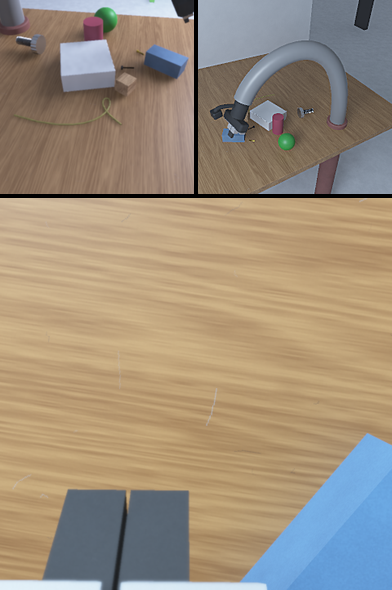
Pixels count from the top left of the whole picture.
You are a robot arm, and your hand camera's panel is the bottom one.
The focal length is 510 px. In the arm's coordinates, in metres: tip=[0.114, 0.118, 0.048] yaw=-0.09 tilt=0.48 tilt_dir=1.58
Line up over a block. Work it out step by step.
Block: pixel (379, 530)
Spot straight below the gripper: (167, 433)
Offset right in the image ≈ 0.065 m
Offset up in the image ≈ -0.021 m
Image right, in the arm's axes = (cos(yaw), sin(yaw)) = (cos(-0.09), sin(-0.09)) = (0.996, -0.090)
Image up, in the arm's axes = (-sin(yaw), cos(yaw)) = (0.090, 0.996)
Move = offset right · image right + offset up · image up = 0.065 · (0.996, -0.090) + (-0.021) · (0.090, 0.996) = (0.063, -0.027) m
Target = tip + move = (0.114, 0.118) + (0.063, -0.027) = (0.177, 0.091) m
Distance to move = √(0.063² + (-0.027)²) = 0.069 m
Lined up already (within 0.02 m)? 0.069 ≥ 0.02, so no
